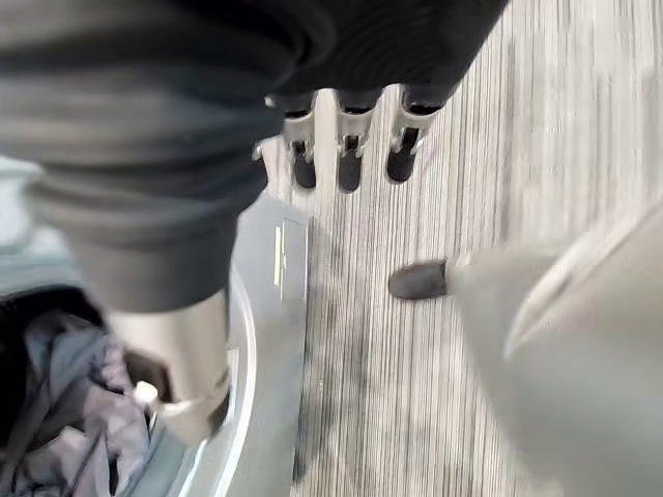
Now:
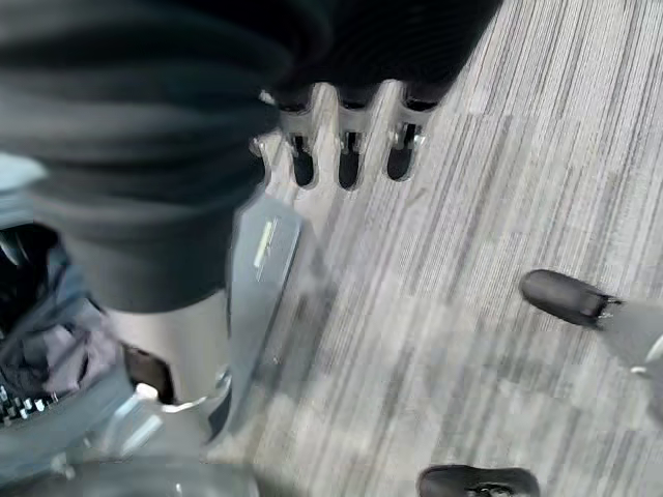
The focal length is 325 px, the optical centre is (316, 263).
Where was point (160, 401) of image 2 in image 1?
on the gripper
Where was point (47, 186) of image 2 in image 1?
on the gripper
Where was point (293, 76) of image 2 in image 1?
on the gripper
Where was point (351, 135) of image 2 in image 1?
on the gripper
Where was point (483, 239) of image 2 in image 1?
[521, 184]
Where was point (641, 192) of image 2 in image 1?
out of view
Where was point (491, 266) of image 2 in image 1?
[540, 212]
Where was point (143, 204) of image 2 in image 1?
on the gripper
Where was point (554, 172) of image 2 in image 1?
[581, 88]
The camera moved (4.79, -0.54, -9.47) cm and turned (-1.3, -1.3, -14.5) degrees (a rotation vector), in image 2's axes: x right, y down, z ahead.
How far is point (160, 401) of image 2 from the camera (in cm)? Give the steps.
Same point in image 1: it moves with the camera, so can't triangulate
Estimated depth ≈ 7.4 cm
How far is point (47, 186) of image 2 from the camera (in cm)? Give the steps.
Same point in image 1: it moves with the camera, so can't triangulate
Estimated depth ≈ 4.8 cm
